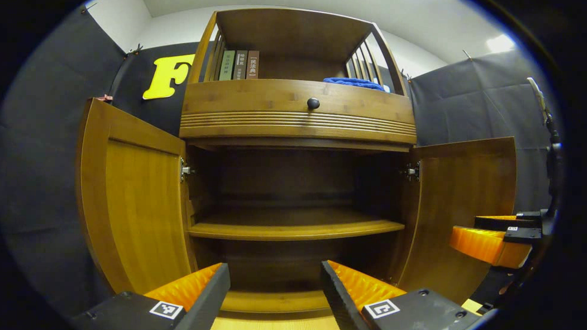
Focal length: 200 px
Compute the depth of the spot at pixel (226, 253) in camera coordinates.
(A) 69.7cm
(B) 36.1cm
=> A
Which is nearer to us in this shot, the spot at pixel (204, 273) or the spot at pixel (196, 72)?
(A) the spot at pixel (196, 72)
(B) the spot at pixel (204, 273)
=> B
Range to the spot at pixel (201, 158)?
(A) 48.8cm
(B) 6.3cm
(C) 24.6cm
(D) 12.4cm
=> A
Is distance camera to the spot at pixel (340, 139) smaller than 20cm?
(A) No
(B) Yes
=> A
